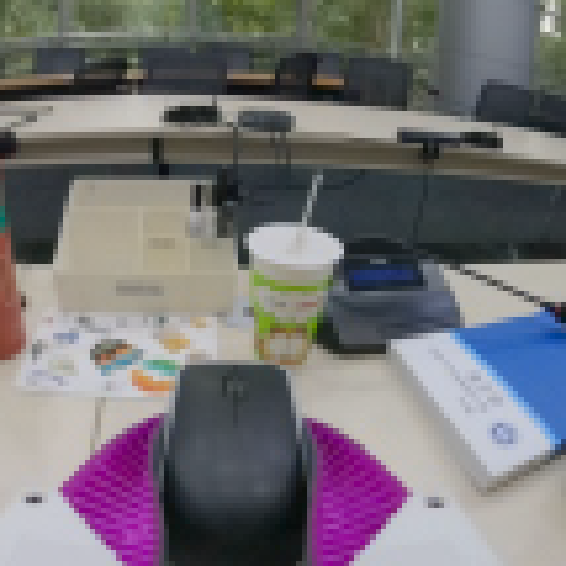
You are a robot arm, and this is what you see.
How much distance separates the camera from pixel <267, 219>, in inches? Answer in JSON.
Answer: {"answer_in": 75.7}
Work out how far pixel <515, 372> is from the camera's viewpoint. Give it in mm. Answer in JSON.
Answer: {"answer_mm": 464}
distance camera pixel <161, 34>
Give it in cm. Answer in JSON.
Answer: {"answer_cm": 446.0}
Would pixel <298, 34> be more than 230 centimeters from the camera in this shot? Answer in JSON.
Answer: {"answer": true}
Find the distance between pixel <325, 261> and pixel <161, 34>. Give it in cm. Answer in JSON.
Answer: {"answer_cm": 504.9}
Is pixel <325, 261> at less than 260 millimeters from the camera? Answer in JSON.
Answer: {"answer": false}
